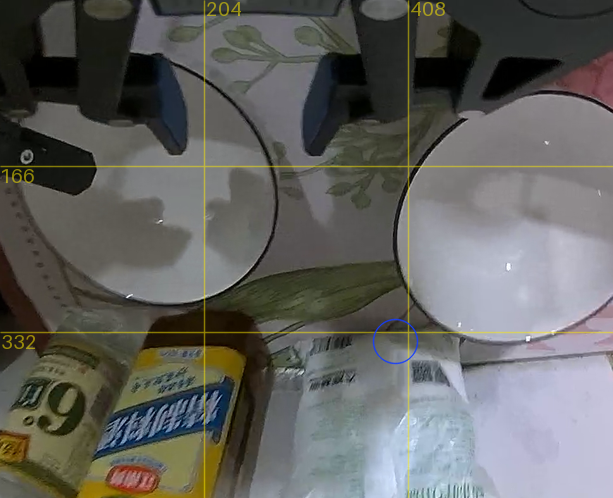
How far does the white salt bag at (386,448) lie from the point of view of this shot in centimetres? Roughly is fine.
23 centimetres

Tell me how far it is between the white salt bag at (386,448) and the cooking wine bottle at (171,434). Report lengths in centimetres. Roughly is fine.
11 centimetres

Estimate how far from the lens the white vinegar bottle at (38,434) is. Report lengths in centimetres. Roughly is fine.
22 centimetres

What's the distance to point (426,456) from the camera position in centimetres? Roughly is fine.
22 centimetres

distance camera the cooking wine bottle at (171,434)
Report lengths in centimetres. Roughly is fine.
22 centimetres

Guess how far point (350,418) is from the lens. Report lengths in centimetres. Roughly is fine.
24 centimetres

